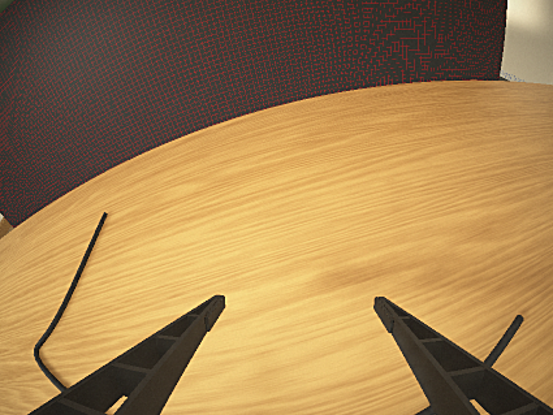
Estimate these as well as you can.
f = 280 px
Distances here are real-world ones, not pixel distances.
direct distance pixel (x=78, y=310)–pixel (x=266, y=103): 56.2 cm.
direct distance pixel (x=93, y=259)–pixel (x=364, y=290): 26.8 cm.
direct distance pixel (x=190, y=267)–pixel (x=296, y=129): 21.1 cm.
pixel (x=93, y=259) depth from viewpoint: 24.7 cm.
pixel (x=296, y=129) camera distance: 33.2 cm.
